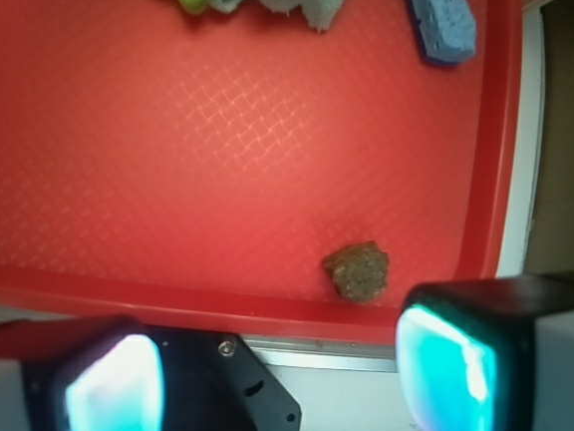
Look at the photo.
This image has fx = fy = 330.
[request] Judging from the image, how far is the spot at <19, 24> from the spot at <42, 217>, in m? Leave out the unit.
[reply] 0.112
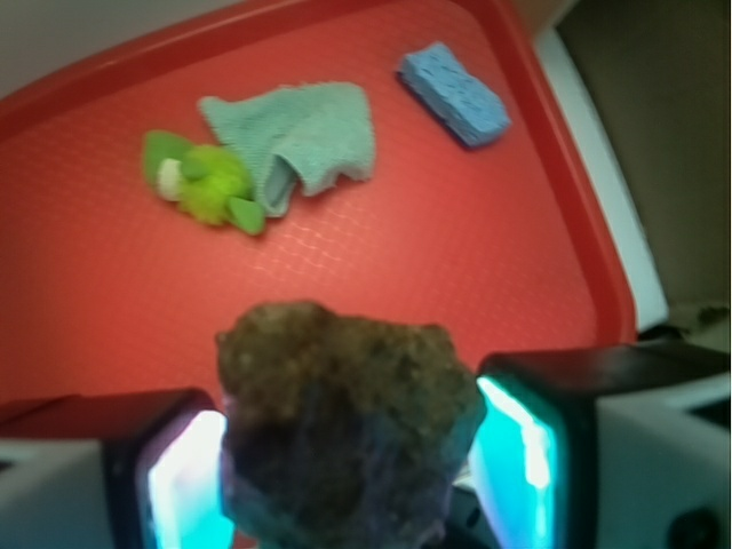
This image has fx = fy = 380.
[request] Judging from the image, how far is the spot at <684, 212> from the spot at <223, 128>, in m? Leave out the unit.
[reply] 0.283
